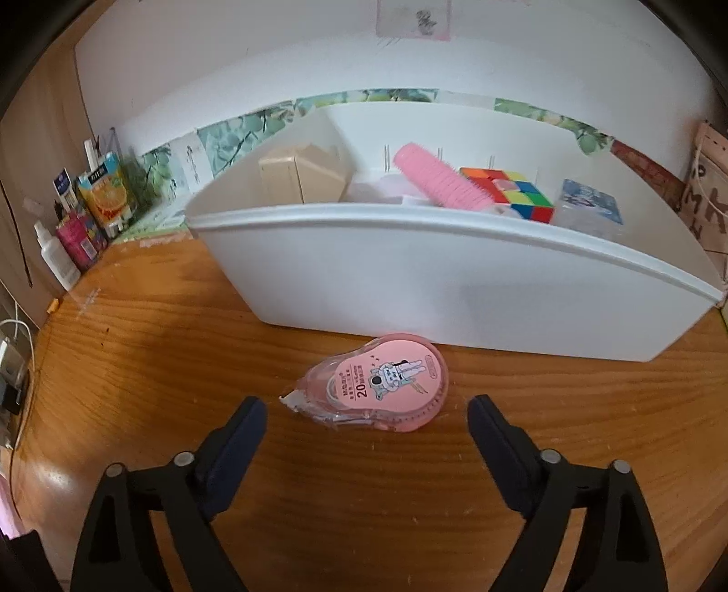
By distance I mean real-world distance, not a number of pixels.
Prompt: Distance of point (x=477, y=163) relative to point (x=571, y=395)?
Response: About 26.0 cm

Prompt: How far is point (x=302, y=401) to point (x=341, y=518)?
Response: About 5.9 cm

Prompt: Point (x=431, y=281) to point (x=537, y=275), how far?
Response: About 4.4 cm

